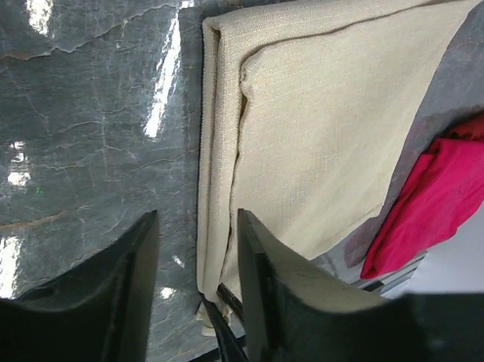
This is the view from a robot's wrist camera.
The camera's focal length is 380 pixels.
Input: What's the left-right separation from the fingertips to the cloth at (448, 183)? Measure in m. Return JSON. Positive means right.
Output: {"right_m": 0.304}
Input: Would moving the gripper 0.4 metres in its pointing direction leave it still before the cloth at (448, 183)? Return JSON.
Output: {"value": false}
